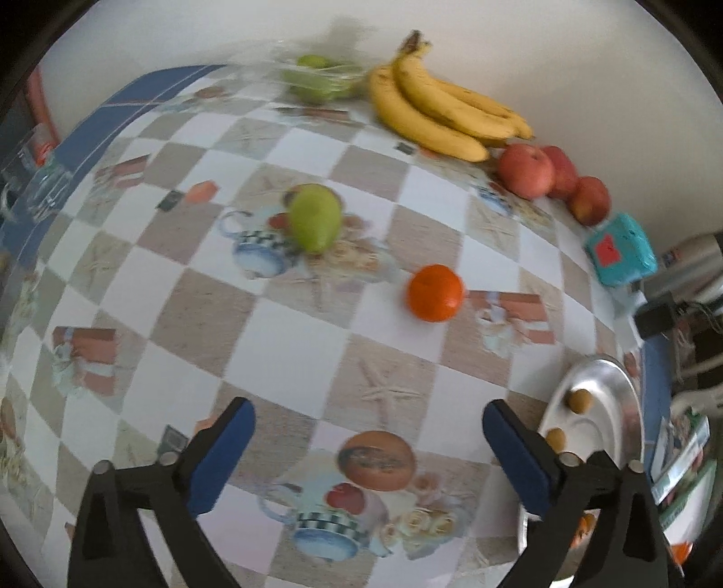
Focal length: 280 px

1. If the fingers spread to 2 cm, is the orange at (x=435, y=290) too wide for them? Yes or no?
yes
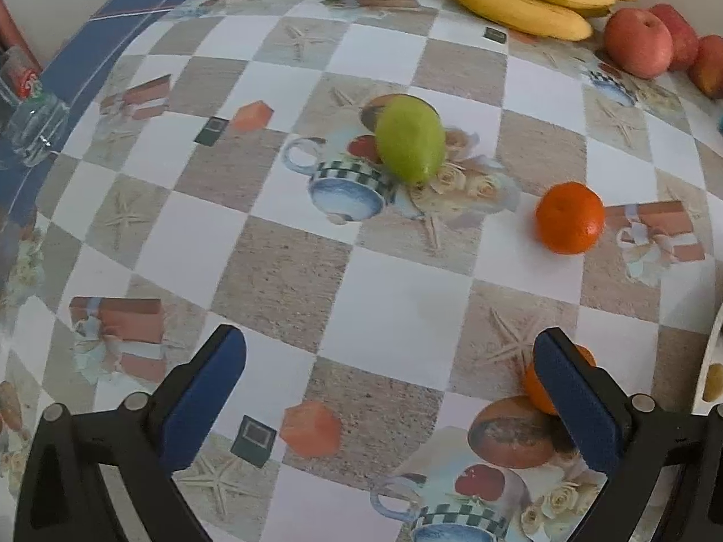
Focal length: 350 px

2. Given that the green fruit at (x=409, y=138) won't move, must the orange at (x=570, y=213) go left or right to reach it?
left
